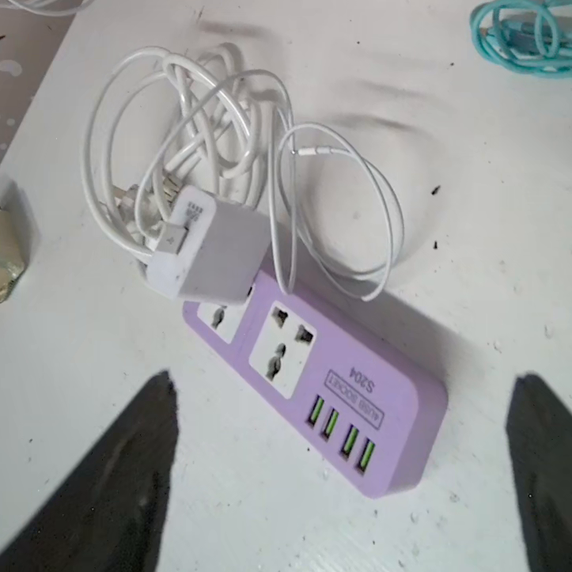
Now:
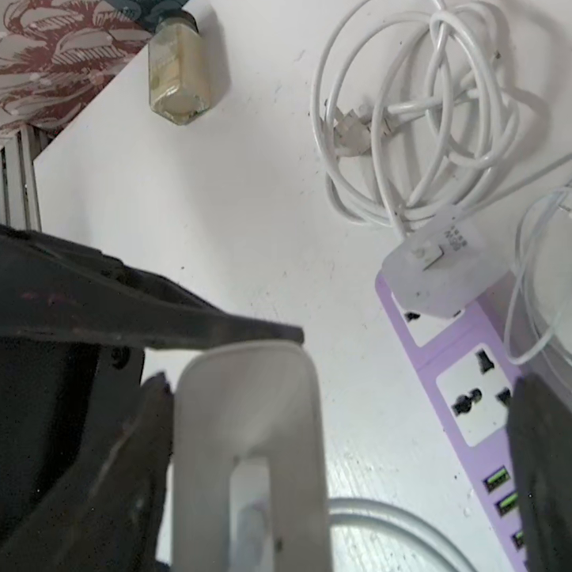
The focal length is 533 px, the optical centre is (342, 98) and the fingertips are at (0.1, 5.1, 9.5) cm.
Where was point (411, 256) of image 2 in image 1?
[167, 254]
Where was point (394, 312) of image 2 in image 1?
[203, 328]
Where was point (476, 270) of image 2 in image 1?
[227, 230]
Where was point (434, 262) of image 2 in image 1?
[182, 242]
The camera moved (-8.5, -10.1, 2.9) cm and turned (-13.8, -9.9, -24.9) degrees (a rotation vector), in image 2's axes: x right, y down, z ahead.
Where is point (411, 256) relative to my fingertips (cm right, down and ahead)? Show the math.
Same point in image 1: (167, 254)
Lens distortion: small
Corrected for the turn = (167, 254) rotated by (13.8, 9.9, 24.9) degrees = (246, 59)
Disparity in y = 59 − 256 = -197 px
Pixels from centre = 59 − 98 = -39 px
Depth = (focal length × move down − pixels from centre × move ahead) / disparity = (533 × (-10.1) − (-39) × 2.9) / (-197) = (-5383.3 − (-113.1)) / (-197) = -5270.2 / (-197) = 26.8 cm
Right of the camera ≈ 3.4 cm
Down from the camera ≈ 7.4 cm
From the fingertips = (right, down, depth) − fingertips = (3.4, 7.4, 26.8) − (0.1, 5.1, 9.5) = (3.3, 2.3, 17.3) cm
Between the fingers? no
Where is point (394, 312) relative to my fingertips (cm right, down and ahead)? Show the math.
Same point in image 1: (203, 328)
Lens distortion: small
Corrected for the turn = (203, 328) rotated by (13.8, 9.9, 24.9) degrees = (251, 133)
Disparity in y = 133 − 312 = -179 px
Pixels from centre = 133 − 98 = 35 px
Depth = (focal length × move down − pixels from centre × move ahead) / disparity = (533 × (-10.1) − 35 × 2.9) / (-179) = (-5383.3 − 101.5) / (-179) = -5484.8 / (-179) = 30.6 cm
Right of the camera ≈ 3.0 cm
Down from the camera ≈ 11.4 cm
From the fingertips = (right, down, depth) − fingertips = (3.0, 11.4, 30.6) − (0.1, 5.1, 9.5) = (2.9, 6.3, 21.1) cm
Between the fingers? no
